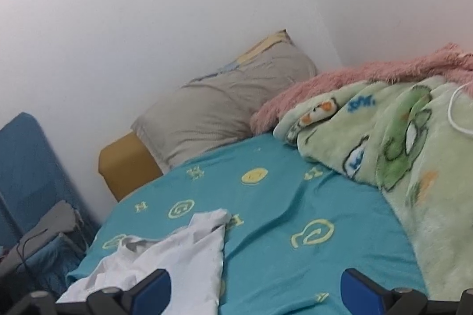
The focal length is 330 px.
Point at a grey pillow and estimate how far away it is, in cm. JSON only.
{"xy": [205, 115], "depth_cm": 111.7}
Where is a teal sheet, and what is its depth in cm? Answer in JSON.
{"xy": [303, 223], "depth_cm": 58.2}
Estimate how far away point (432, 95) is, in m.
0.449
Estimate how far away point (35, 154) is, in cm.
125.3
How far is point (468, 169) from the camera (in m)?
0.276
